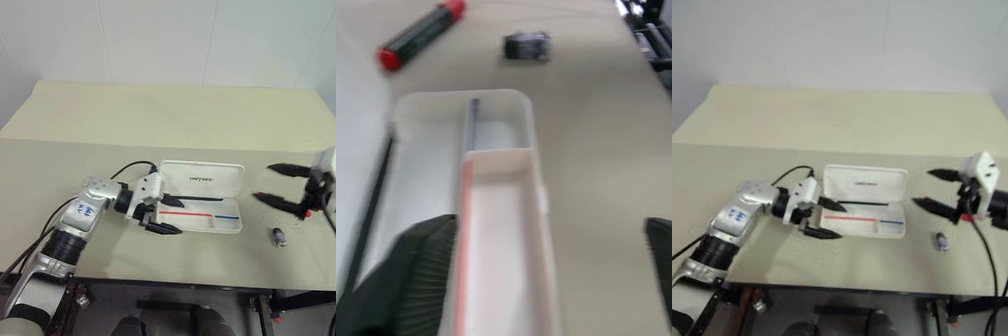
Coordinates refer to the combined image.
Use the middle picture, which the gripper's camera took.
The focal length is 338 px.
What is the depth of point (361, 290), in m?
0.064
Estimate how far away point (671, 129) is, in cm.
22.3
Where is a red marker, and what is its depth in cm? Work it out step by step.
Pixel: (421, 35)
Endpoints: (415, 22), (430, 42)
Size in the image = √((430 − 415)² + (42 − 22)²) = 25 px
Actual size ≈ 2.0 cm
Distance from the camera = focal length × actual size ÷ size in the image = 338 × 2.0 ÷ 25 = 27.0 cm
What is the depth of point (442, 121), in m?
0.205
